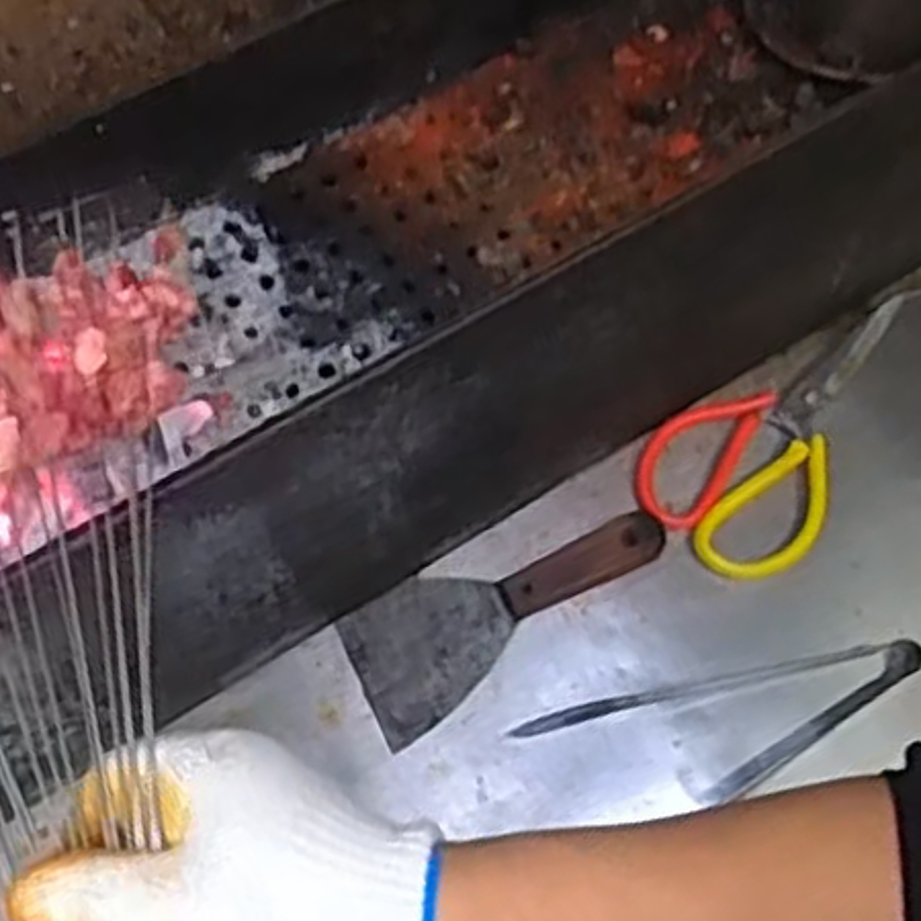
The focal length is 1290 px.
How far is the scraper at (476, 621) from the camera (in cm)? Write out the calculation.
Edge pixels: (362, 689), (656, 521)
Actual size ~ 19.9 cm
Size in the image = sqrt((656 - 362)**2 + (689 - 521)**2) = 339 px
Depth = focal length * actual size / size in the image = 1290 * 19.9 / 339 = 75.7 cm
